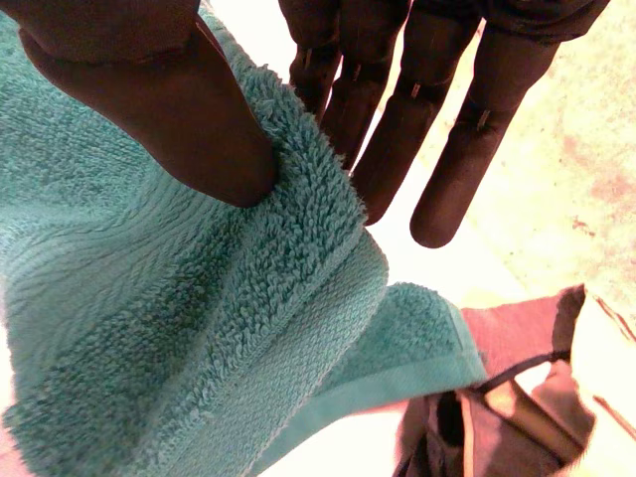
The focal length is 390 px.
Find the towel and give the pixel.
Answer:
(150, 329)

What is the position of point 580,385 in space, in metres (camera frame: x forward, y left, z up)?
(0.172, -0.118, -0.066)

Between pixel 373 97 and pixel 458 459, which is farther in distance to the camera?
pixel 458 459

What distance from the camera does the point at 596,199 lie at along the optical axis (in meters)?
0.476

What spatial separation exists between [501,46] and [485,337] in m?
0.168

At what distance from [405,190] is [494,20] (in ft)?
1.287

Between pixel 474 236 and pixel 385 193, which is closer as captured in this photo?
pixel 385 193

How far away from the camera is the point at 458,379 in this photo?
0.208 metres

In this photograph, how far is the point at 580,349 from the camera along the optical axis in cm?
21.0

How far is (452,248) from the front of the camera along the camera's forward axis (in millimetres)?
469

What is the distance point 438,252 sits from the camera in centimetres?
43.5

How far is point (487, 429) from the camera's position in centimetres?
19.4

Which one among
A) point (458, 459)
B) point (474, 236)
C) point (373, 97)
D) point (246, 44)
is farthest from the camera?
point (474, 236)

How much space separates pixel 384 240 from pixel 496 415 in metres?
0.195

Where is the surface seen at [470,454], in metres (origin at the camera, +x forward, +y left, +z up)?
(0.178, -0.072, -0.101)

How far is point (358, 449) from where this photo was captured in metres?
0.217

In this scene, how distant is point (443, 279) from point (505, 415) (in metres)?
0.214

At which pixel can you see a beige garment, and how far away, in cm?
(517, 398), 20.0 cm

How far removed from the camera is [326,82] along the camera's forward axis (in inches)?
5.18
